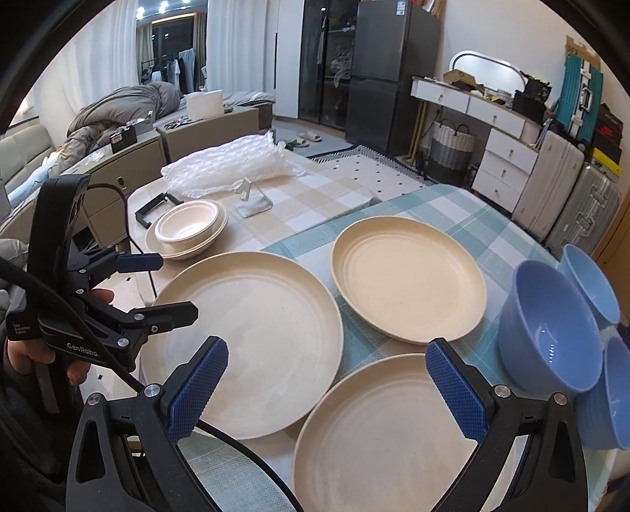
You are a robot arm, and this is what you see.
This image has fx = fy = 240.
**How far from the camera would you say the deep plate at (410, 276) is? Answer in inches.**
12

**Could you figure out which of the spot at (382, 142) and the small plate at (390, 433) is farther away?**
spot at (382, 142)

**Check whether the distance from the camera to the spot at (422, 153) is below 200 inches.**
Yes

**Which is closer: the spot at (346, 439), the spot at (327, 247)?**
spot at (346, 439)

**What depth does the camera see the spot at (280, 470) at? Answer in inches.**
6

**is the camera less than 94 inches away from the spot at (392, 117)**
Yes

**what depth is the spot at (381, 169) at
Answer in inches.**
69

